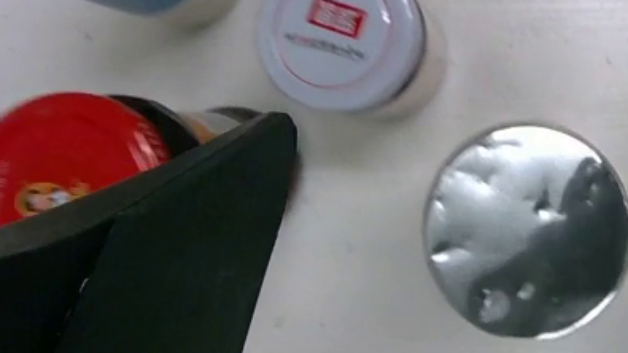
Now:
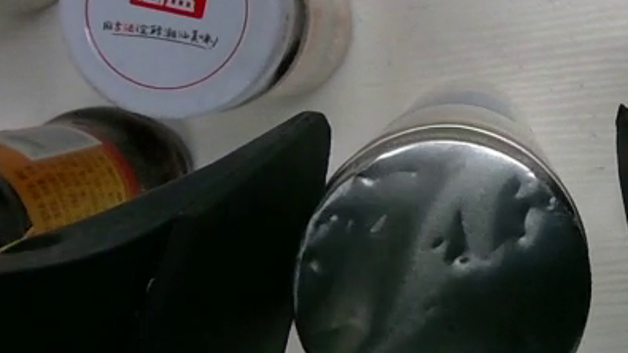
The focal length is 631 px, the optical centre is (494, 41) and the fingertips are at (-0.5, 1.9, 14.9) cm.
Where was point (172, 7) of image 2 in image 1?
[337, 28]
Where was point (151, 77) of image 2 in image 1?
[314, 77]
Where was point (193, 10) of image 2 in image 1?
[351, 32]
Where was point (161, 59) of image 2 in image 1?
[322, 65]
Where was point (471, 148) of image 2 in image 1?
[557, 134]
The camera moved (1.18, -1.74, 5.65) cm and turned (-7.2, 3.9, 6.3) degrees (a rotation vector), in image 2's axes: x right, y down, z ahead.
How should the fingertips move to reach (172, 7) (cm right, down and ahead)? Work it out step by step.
Same point in image 1: (337, 28)
Lens distortion: small
With the camera's turn undone = (337, 28) rotated by (7.2, -3.9, -6.3) degrees = (284, -33)
Shift in x = 284 - 172 = 112 px
Pixels from centre = 284 - 494 = -210 px
Depth = (focal length * move right - pixels from centre * move ahead) / shift = (631 * 1.18 - (-210) * 5.65) / 112 = (744.58 - (-1186.5)) / 112 = 1931.08 / 112 = 17.2 cm
Right of the camera = (x - centre x) * depth / focal length = (172 - 494) * 17.2 / 631 = -8.8 cm
Down from the camera = (y - centre y) * depth / focal length = (7 - 41) * 17.2 / 631 = -0.9 cm
From the fingertips = (right, down, depth) - fingertips = (-8.8, -0.9, 17.2) - (-0.5, 1.9, 14.9) = (-8.3, -2.8, 2.3) cm
Between the fingers? no
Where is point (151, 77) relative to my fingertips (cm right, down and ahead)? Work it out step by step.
Same point in image 1: (314, 77)
Lens distortion: small
With the camera's turn undone = (314, 77) rotated by (7.2, -3.9, -6.3) degrees = (268, 20)
Shift in x = 268 - 151 = 117 px
Pixels from centre = 268 - 494 = -226 px
Depth = (focal length * move right - pixels from centre * move ahead) / shift = (631 * 1.18 - (-226) * 5.65) / 117 = (744.58 - (-1276.9)) / 117 = 2021.48 / 117 = 17.3 cm
Right of the camera = (x - centre x) * depth / focal length = (151 - 494) * 17.3 / 631 = -9.4 cm
Down from the camera = (y - centre y) * depth / focal length = (77 - 41) * 17.3 / 631 = 1.0 cm
From the fingertips = (right, down, depth) - fingertips = (-9.4, 1.0, 17.3) - (-0.5, 1.9, 14.9) = (-8.9, -0.9, 2.4) cm
Between the fingers? no
